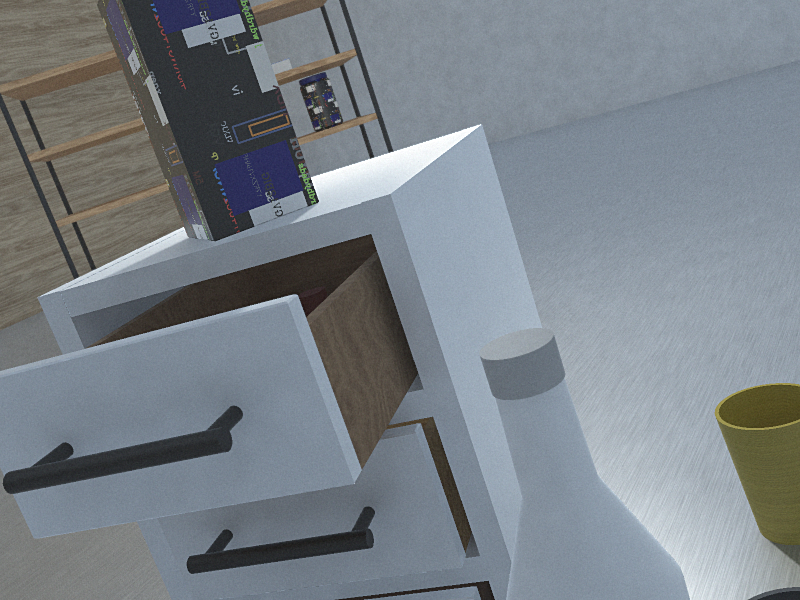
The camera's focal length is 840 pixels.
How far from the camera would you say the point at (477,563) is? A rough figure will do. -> 20 in
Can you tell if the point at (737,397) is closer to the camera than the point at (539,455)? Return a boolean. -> false
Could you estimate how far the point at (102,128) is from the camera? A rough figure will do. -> 158 in
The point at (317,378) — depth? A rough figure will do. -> 15 in
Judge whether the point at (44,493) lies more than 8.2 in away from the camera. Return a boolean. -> true
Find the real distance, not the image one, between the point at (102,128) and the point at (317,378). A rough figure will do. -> 157 in
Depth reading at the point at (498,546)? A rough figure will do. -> 20 in
